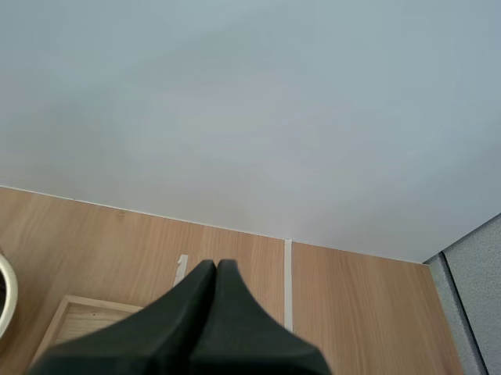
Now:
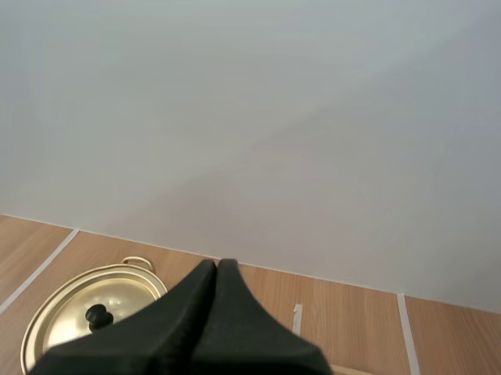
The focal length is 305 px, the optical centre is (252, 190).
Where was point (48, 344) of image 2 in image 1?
out of view
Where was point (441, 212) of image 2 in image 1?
[330, 170]
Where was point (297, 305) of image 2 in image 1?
[182, 255]
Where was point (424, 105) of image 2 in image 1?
[322, 52]
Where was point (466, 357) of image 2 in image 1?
[334, 296]
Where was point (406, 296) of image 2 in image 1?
[293, 242]
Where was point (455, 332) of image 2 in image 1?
[330, 274]
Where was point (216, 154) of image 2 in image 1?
[65, 84]
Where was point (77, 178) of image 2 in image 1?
out of view
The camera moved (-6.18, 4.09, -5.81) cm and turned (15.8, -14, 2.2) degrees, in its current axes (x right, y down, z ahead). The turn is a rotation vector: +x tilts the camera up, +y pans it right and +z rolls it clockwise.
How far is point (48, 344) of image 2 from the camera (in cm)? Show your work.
Match in image 1: out of view, so can't triangulate
Estimated depth ≈ 35.7 cm
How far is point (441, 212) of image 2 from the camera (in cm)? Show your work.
Match in image 1: (330, 170)
Lens distortion: small
With the camera's turn undone = (330, 170) rotated by (-15.8, 14, -2.2) degrees = (420, 253)
Parallax in y = 253 − 212 = 41 px
Pixels from centre = 253 − 190 = 63 px
Depth = (focal length × move down − pixels from centre × move ahead) / parallax = (305 × 4.09 − 63 × (-5.81)) / 41 = (1247.45 − (-366.03)) / 41 = 1613.48 / 41 = 39.4 cm
